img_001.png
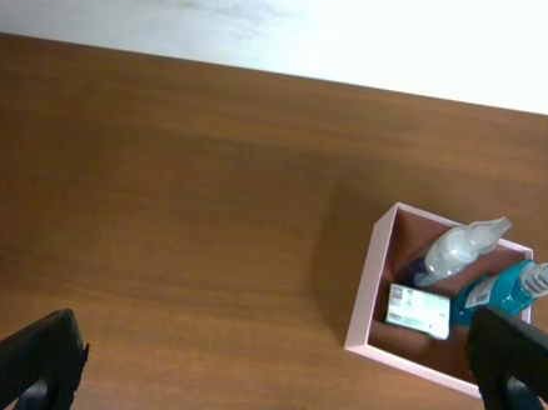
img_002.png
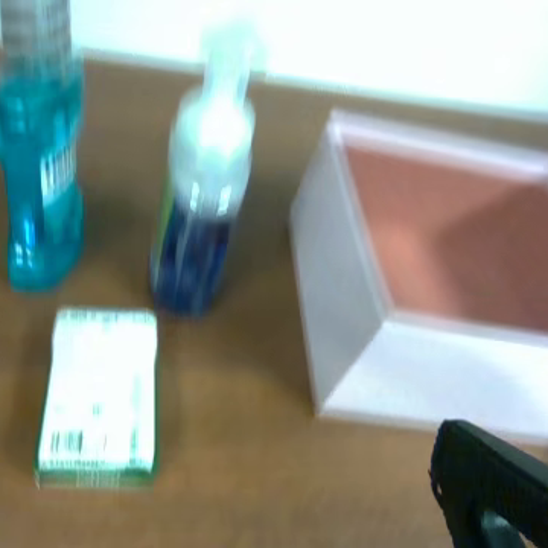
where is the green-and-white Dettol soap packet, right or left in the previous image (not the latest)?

Right

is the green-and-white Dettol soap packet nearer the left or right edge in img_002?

Left

